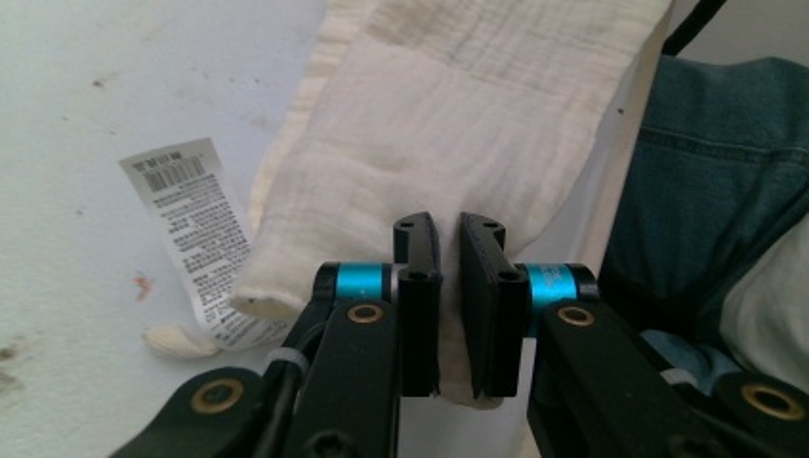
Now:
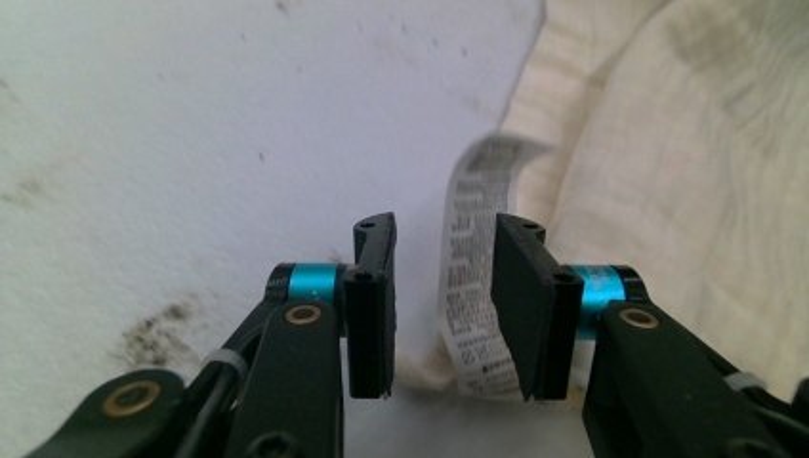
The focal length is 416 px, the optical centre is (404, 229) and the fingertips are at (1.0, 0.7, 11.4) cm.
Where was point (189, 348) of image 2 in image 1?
[16, 378]
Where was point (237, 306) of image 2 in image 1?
[58, 336]
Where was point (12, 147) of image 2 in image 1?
out of view
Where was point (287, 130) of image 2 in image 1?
[102, 186]
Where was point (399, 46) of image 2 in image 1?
[200, 91]
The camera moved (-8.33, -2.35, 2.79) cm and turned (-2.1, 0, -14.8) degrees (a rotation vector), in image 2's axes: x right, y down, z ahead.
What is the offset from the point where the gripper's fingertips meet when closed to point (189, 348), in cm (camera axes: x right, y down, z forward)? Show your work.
In image 1: (16, 378)
Lens distortion: small
With the camera's turn undone = (16, 378) rotated by (2.1, 0, 14.8) degrees = (-4, 259)
Shift in x = -4 - 189 = -193 px
Pixels from centre = -4 - 404 = -408 px
Depth = (focal length × move right - pixels from centre × move ahead) / shift = (416 × (-8.33) - (-408) × 2.79) / (-193) = (-3465.28 - (-1138.32)) / (-193) = -2326.96 / (-193) = 12.1 cm
Right of the camera = (x - centre x) × depth / focal length = (189 - 404) × 12.1 / 416 = -6.3 cm
Down from the camera = (y - centre y) × depth / focal length = (348 - 229) × 12.1 / 416 = 3.5 cm
From the fingertips = (right, down, depth) - fingertips = (-6.3, 3.5, 12.1) - (1.0, 0.7, 11.4) = (-7.3, 2.8, 0.7) cm
Between the fingers? no
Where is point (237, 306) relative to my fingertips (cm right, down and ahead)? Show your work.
In image 1: (58, 336)
Lens distortion: small
With the camera's turn undone = (58, 336) rotated by (2.1, 0, 14.8) degrees = (46, 229)
Shift in x = 46 - 237 = -191 px
Pixels from centre = 46 - 404 = -358 px
Depth = (focal length × move right - pixels from centre × move ahead) / shift = (416 × (-8.33) - (-358) × 2.79) / (-191) = (-3465.28 - (-998.82)) / (-191) = -2466.46 / (-191) = 12.9 cm
Right of the camera = (x - centre x) × depth / focal length = (237 - 404) × 12.9 / 416 = -5.2 cm
Down from the camera = (y - centre y) × depth / focal length = (306 - 229) × 12.9 / 416 = 2.4 cm
From the fingertips = (right, down, depth) - fingertips = (-5.2, 2.4, 12.9) - (1.0, 0.7, 11.4) = (-6.2, 1.7, 1.5) cm
Between the fingers? no
